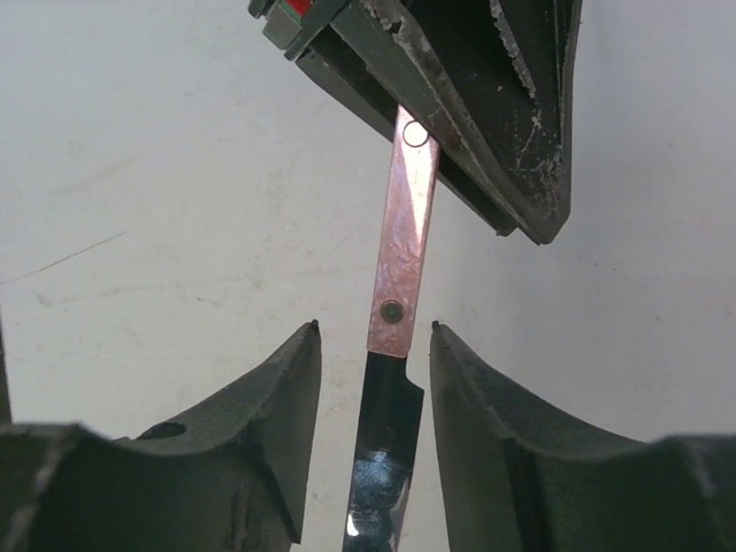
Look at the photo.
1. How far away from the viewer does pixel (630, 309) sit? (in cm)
38
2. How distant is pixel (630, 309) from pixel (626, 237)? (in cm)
6
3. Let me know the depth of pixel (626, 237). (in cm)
39
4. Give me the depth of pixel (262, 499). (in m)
0.07
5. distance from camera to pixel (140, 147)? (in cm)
31
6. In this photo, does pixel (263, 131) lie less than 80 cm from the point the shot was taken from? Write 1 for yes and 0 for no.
1
